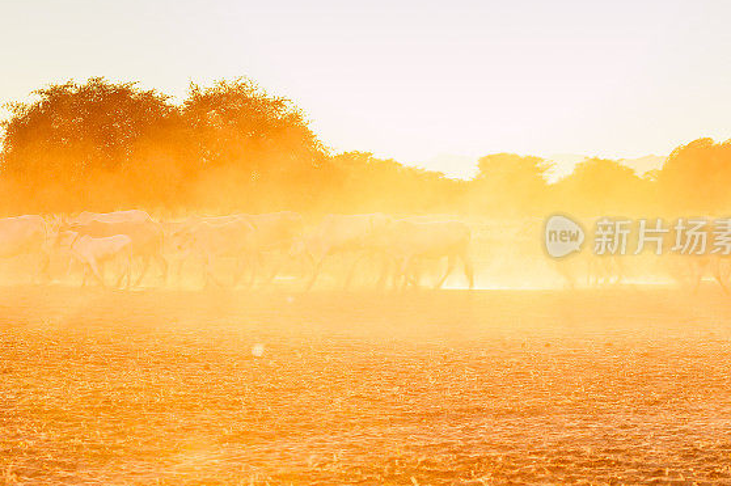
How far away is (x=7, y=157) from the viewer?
3382 centimetres

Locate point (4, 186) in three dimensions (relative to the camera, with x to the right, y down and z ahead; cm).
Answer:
(-1542, -241, 3721)

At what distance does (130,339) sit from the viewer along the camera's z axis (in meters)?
13.5

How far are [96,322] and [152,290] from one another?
8.01 metres

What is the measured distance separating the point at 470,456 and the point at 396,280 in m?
18.3

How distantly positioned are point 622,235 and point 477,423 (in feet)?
70.8

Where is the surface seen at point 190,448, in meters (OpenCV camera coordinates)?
(-1.41, 1.66, 7.11)

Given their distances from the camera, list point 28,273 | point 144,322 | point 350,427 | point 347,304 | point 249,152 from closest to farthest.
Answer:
point 350,427
point 144,322
point 347,304
point 28,273
point 249,152

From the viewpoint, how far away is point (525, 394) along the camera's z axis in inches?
372

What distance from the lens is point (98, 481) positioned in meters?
6.21

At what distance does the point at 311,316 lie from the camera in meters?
17.3

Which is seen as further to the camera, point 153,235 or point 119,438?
point 153,235

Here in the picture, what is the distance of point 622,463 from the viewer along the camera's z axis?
267 inches

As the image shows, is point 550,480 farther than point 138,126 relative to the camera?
No

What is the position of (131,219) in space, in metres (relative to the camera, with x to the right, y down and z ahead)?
(-7.42, -0.75, 27.88)

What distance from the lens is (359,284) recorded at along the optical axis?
1057 inches

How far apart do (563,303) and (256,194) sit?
60.1ft

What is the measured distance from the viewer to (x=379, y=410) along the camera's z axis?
858 centimetres

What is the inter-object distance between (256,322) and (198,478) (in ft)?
32.2

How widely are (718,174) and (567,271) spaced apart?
140ft

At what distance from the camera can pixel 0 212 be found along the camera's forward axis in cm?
4096

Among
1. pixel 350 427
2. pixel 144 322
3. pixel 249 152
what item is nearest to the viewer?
pixel 350 427

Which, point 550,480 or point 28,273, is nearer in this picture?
point 550,480
